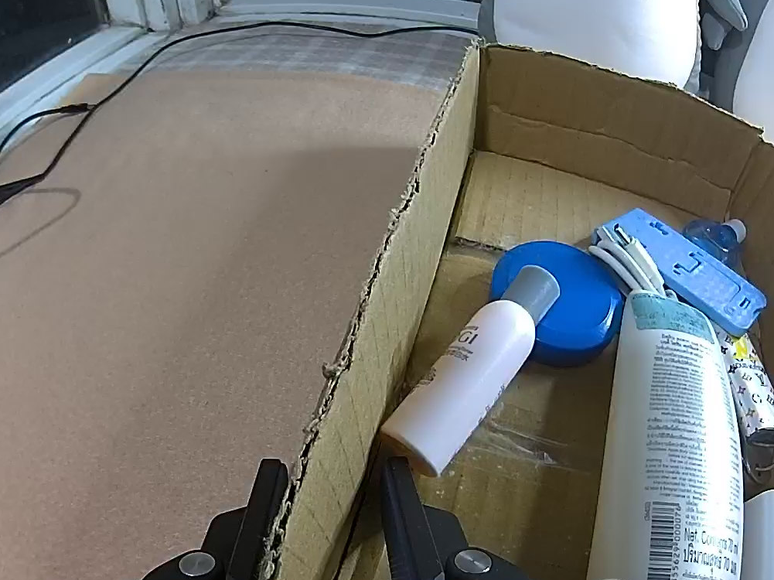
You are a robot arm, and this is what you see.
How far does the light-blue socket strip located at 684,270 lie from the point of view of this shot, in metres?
0.150 metres.
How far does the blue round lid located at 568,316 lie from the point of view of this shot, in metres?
0.145 metres.
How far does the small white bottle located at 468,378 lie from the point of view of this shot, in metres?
0.122 metres.
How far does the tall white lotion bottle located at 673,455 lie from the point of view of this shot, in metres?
0.098 metres.
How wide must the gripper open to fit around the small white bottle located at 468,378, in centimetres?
2.0 centimetres.
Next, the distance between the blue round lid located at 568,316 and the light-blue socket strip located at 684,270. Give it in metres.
0.065 metres.
